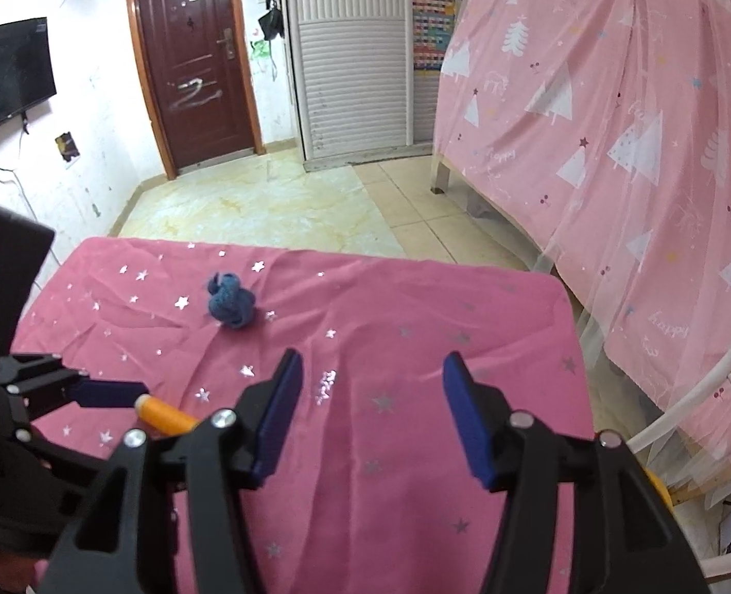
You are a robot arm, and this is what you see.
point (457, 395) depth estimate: 9.6 cm
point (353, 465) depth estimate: 14.7 cm
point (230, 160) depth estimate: 234.1 cm
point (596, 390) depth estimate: 84.7 cm
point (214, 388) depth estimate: 17.8 cm
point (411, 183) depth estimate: 184.9 cm
